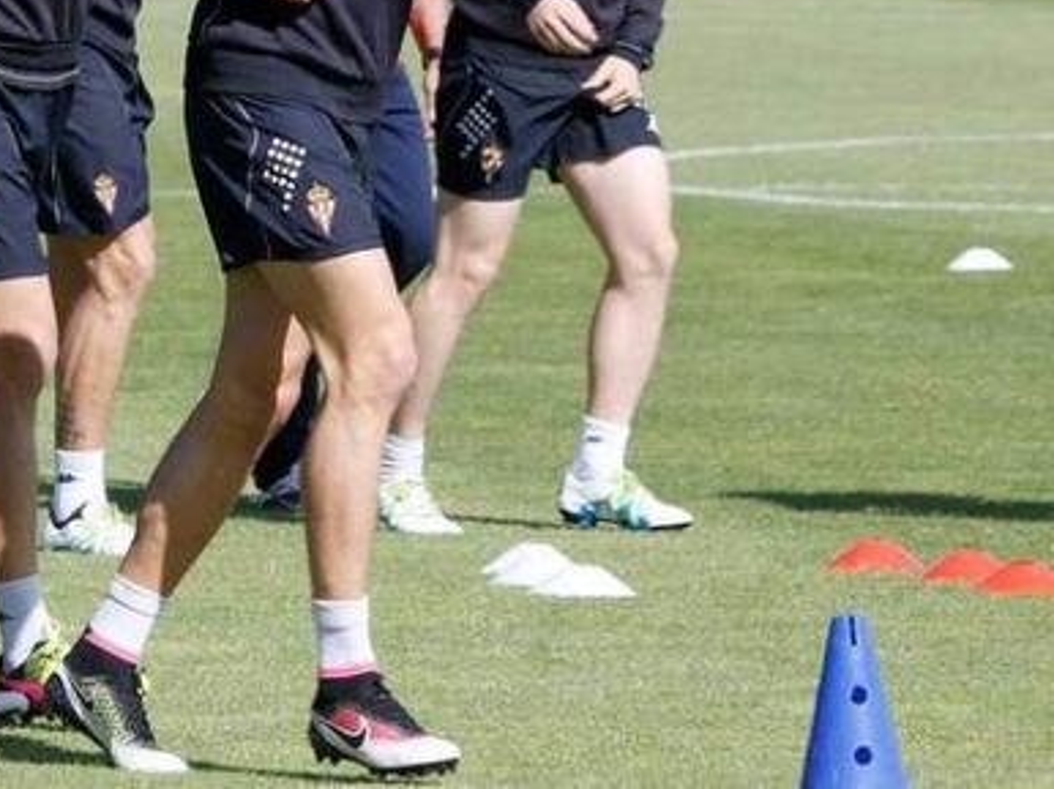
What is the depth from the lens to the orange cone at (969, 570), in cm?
2017.2
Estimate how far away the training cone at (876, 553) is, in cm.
2046.9
